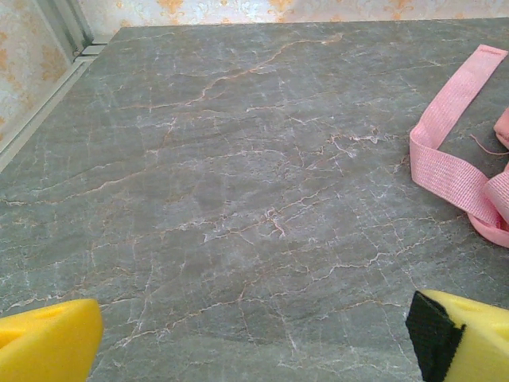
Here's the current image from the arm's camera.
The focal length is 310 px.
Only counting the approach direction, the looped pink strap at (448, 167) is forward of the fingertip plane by 4.3 inches.
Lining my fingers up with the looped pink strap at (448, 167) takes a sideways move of 4.7 inches to the right.
